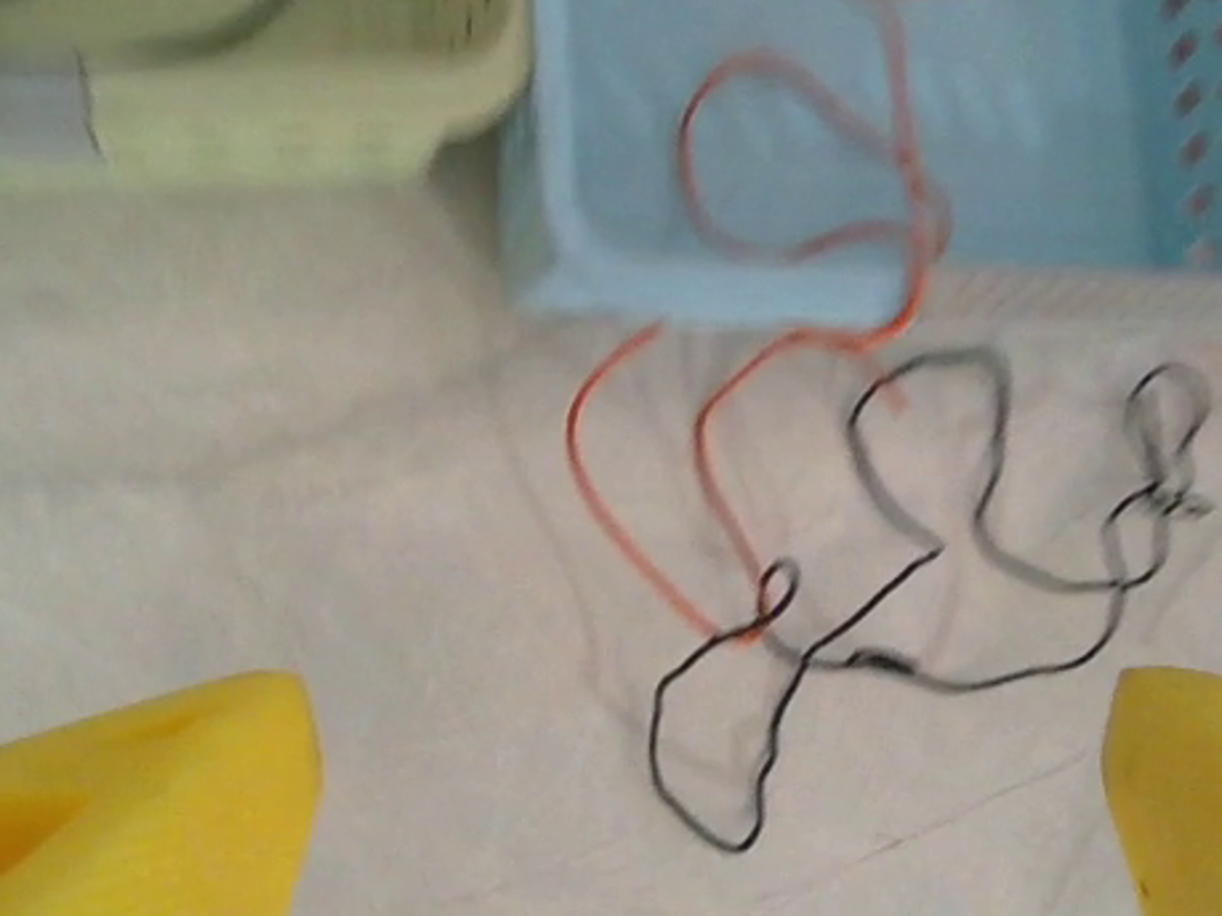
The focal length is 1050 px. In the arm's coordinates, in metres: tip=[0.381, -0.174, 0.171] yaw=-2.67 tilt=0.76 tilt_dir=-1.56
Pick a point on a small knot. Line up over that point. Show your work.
Small knot: pixel (776, 608)
Spot straight below the gripper: (442, 626)
Offset right in the picture ≈ 0.079 m
Offset up in the picture ≈ 0.003 m
Picture right, in the arm's axes = (cos(yaw), sin(yaw)) = (cos(-2.67), sin(-2.67)) = (-0.891, -0.454)
Picture up, in the arm's axes = (-sin(yaw), cos(yaw)) = (0.454, -0.891)
Move = offset right × picture right + offset up × picture up = 0.079 × (-0.891, -0.454) + 0.003 × (0.454, -0.891) = (-0.069, -0.039) m
New position = tip + move = (0.381, -0.174) + (-0.069, -0.039) = (0.312, -0.213) m
Length of the move = √((-0.069)² + (-0.039)²) = 0.079 m
Lined up before moving (within 0.02 m)? 0.079 ≥ 0.02, so no
